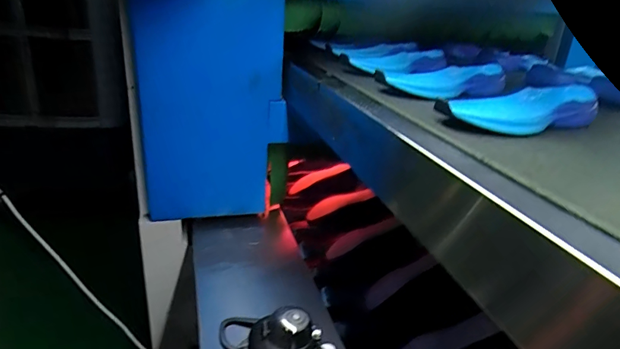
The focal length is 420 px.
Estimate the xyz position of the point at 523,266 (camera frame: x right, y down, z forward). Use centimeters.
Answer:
(38.3, 16.5, 76.2)

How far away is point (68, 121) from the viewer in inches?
61.80

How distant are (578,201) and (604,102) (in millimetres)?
445

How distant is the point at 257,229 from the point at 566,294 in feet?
2.068

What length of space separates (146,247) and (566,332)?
0.815 meters

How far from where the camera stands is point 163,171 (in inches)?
39.13

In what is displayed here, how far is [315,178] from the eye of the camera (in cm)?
127.8

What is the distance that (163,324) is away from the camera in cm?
102.4

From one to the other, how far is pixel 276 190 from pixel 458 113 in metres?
0.642

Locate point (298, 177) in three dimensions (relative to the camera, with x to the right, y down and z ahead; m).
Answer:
(-0.035, 0.008, 1.298)

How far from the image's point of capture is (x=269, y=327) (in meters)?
0.473

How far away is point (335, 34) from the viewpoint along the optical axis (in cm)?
101.8

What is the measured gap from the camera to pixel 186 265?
1.004 meters

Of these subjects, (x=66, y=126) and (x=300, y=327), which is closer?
(x=300, y=327)

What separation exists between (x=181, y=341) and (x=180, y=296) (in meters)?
0.164

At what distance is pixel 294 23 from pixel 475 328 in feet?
2.304

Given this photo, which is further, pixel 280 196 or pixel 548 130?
pixel 280 196

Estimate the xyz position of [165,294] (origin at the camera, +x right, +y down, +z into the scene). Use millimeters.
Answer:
(-342, 284, 1004)

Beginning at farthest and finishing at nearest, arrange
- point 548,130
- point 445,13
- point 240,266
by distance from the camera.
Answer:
1. point 445,13
2. point 240,266
3. point 548,130

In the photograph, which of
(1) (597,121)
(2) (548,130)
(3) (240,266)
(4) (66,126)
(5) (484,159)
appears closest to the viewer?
(5) (484,159)

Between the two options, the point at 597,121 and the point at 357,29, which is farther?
the point at 357,29

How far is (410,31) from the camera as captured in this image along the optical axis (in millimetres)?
1087

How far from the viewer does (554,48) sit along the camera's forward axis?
1205 millimetres
